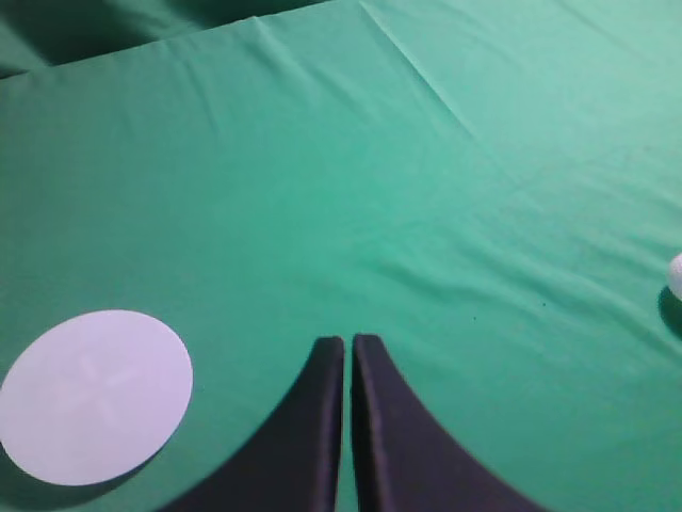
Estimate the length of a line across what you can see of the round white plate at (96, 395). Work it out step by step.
Physical size ≈ 11.5 cm
Edges: (96, 313), (96, 482)
Size in the image = 482 - 313 = 169 px
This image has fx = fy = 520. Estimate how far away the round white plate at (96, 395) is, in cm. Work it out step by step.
Depth = focal length × physical size / size in the image = 520 × 11.5 / 169 = 35.4 cm
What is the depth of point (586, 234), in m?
0.424
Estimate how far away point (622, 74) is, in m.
0.547
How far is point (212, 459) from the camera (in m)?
0.325
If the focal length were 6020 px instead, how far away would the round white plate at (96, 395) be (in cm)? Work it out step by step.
Depth = focal length × physical size / size in the image = 6020 × 11.5 / 169 = 409.6 cm
